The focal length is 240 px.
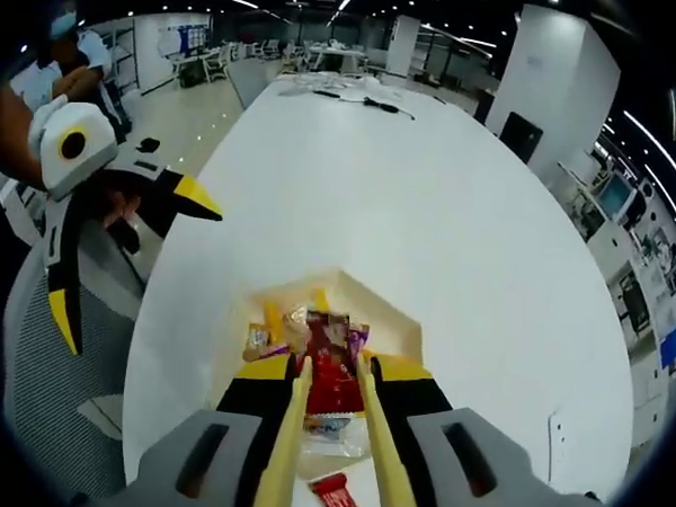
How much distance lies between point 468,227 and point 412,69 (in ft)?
20.15

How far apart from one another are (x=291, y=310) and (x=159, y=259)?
0.705 ft

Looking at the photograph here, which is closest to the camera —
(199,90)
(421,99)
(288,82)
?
(288,82)

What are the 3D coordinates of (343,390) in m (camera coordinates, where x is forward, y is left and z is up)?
(0.121, -0.003, -0.079)

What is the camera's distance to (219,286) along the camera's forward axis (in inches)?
10.42

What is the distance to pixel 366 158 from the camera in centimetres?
49.8

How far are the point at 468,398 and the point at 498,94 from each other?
322.0 centimetres

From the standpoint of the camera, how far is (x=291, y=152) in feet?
1.55

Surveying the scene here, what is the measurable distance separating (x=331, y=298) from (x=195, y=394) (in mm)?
192

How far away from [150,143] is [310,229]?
245 millimetres

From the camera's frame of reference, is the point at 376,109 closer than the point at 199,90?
Yes

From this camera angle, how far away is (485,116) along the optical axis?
2295 millimetres

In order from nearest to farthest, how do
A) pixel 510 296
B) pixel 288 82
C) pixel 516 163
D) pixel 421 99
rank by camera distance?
pixel 510 296
pixel 516 163
pixel 288 82
pixel 421 99

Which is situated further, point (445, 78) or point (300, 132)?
point (445, 78)

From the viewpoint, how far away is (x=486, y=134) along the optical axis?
918 millimetres

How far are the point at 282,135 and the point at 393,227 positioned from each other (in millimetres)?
368

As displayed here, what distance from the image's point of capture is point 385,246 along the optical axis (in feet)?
1.13

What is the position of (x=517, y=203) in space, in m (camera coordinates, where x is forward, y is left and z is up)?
(0.521, -0.508, 0.141)

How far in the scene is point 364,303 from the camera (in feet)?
0.86

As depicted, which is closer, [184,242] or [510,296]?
[184,242]

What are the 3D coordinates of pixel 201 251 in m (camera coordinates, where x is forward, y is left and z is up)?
(0.291, 0.189, 0.002)

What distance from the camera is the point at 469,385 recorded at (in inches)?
8.85

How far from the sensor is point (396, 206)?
404 mm
